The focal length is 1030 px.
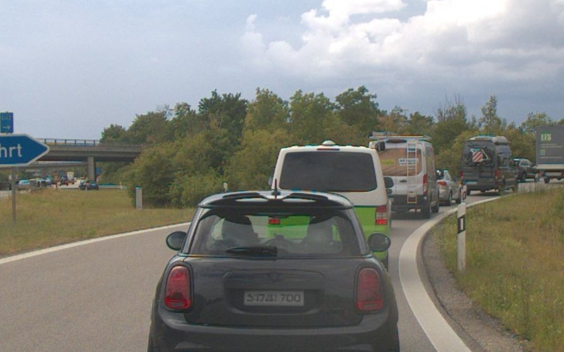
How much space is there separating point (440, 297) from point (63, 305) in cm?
478

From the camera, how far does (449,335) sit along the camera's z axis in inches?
395

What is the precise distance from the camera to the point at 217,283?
6.70 m

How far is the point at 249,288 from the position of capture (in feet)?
22.3

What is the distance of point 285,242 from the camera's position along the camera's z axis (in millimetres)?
8796

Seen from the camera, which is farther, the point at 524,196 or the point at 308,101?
the point at 308,101

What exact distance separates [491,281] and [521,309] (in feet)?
11.2

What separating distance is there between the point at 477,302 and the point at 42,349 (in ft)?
20.5

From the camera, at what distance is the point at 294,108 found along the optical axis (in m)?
76.8

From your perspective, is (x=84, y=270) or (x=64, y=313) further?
(x=84, y=270)

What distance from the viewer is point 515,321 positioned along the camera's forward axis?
11.0m

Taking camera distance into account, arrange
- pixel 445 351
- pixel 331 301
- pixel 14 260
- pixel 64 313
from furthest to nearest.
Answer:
pixel 14 260 → pixel 64 313 → pixel 445 351 → pixel 331 301

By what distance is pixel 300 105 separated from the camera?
77113 mm

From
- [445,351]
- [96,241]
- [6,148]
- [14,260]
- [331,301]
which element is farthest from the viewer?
[6,148]

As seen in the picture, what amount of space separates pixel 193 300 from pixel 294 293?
666 mm

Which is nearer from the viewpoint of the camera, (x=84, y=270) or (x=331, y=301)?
(x=331, y=301)

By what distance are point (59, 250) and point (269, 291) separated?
46.9 feet

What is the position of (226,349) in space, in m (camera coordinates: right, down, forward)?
(-0.36, 1.08, 6.65)

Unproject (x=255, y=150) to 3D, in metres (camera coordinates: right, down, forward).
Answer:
(-1.64, -1.51, 63.72)

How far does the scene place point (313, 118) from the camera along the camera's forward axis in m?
77.0

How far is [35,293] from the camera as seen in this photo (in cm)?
1329

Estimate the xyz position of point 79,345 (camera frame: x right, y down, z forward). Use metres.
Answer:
(-1.85, 1.47, 9.32)

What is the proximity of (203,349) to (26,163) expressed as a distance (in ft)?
88.3
